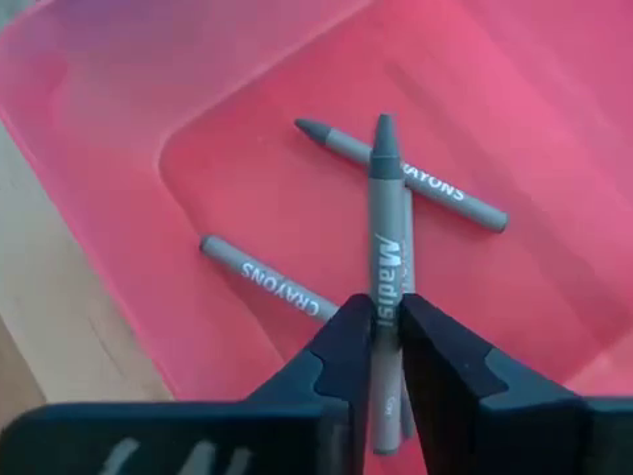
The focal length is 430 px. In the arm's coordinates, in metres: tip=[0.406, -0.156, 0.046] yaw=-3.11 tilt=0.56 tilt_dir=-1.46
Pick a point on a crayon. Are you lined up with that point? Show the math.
Crayon: at (380, 251)
Spot straight below the gripper: (384, 316)
Offset right in the picture ≈ -0.003 m
Offset up in the picture ≈ 0.014 m
Picture right, in the arm's axes = (cos(yaw), sin(yaw)) = (cos(-3.11), sin(-3.11)) = (-1.000, -0.032)
Picture up, in the arm's axes = (-sin(yaw), cos(yaw)) = (0.032, -1.000)
Move = offset right × picture right + offset up × picture up = -0.003 × (-1.000, -0.032) + 0.014 × (0.032, -1.000) = (0.003, -0.014) m
New position = tip + move = (0.406, -0.156) + (0.003, -0.014) = (0.409, -0.170) m
Distance to move = √(0.003² + (-0.014)²) = 0.014 m
Lined up (within 0.02 m)? 0.014 < 0.02, so yes
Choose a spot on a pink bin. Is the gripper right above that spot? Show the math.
Pink bin: at (77, 119)
Spot straight below the gripper: (384, 316)
Offset right in the picture ≈ -0.122 m
Offset up in the picture ≈ 0.078 m
Picture right, in the arm's axes = (cos(yaw), sin(yaw)) = (cos(-3.11), sin(-3.11)) = (-1.000, -0.032)
Picture up, in the arm's axes = (-sin(yaw), cos(yaw)) = (0.032, -1.000)
Move = offset right × picture right + offset up × picture up = -0.122 × (-1.000, -0.032) + 0.078 × (0.032, -1.000) = (0.124, -0.074) m
New position = tip + move = (0.406, -0.156) + (0.124, -0.074) = (0.530, -0.230) m
Distance to move = √(0.124² + (-0.074)²) = 0.144 m
Lined up (within 0.02 m)? 0.144 ≥ 0.02, so no
